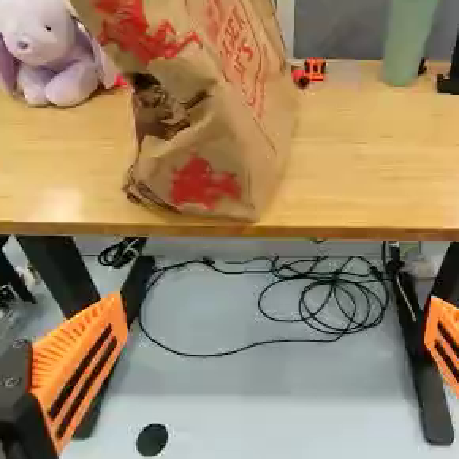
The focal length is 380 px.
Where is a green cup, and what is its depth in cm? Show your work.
Pixel: (409, 35)
Endpoints: (386, 32), (428, 39)
Size in the image = √((428 − 386)² + (39 − 32)²) = 43 px
True size ≈ 8.1 cm
Distance from the camera = focal length × true size / size in the image = 380 × 8.1 / 43 = 71.6 cm
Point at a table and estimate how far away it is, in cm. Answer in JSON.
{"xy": [393, 197], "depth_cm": 49.8}
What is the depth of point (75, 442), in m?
0.91
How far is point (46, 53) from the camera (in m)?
0.63
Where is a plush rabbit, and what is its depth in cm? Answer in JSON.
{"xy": [41, 48], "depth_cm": 62.3}
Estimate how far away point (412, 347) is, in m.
1.08
